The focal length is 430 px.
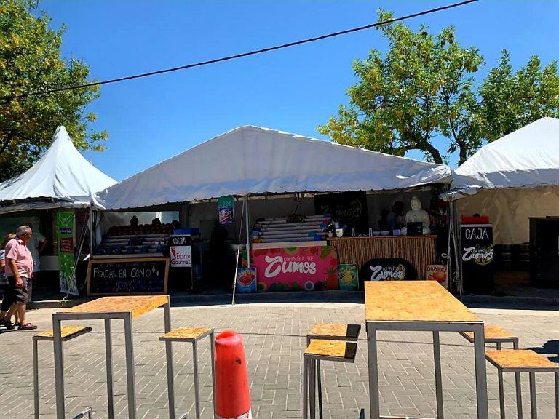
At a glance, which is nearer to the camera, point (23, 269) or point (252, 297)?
point (23, 269)

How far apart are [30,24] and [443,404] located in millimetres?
18031

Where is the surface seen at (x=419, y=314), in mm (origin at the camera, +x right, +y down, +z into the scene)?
(828, 621, 2527)

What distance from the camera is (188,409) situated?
4.07 metres

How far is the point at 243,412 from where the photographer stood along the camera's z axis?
2.55m

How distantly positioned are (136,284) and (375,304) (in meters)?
9.12

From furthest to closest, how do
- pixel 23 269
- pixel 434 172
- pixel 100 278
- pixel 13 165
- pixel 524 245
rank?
pixel 13 165, pixel 524 245, pixel 100 278, pixel 434 172, pixel 23 269

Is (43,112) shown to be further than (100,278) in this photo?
Yes

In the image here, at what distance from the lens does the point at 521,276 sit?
1185cm

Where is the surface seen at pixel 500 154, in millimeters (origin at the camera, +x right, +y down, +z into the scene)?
(4752, -1182, 9203)

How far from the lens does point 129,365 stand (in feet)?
10.5

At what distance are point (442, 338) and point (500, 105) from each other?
13.5 metres

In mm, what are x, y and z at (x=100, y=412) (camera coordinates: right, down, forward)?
(-1723, 1954, 4109)

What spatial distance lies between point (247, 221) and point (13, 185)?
6.62 meters

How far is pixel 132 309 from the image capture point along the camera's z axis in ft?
10.5

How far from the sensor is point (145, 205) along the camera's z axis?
10.8 m

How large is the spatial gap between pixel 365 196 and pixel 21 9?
1432 cm

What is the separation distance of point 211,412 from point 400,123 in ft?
48.1

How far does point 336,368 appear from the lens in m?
5.11

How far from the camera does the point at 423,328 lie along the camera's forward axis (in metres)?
2.36

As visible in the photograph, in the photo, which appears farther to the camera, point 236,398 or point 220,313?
point 220,313

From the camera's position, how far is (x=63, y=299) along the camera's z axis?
1061 centimetres

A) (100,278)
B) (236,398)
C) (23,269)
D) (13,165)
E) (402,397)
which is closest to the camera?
(236,398)
